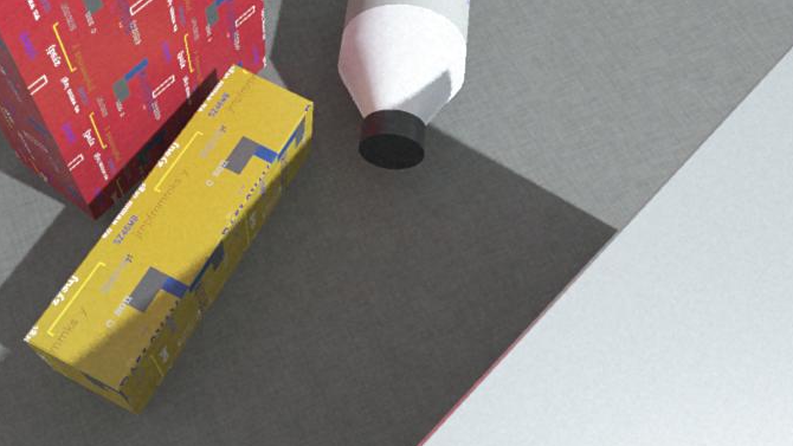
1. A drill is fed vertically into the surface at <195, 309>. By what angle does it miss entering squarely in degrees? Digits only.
90
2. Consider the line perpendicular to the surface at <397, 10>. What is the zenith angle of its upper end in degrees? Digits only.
13
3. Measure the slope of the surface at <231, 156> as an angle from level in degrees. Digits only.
0
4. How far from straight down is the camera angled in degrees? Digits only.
27
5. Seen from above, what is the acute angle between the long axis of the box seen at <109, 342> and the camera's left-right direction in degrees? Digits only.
64
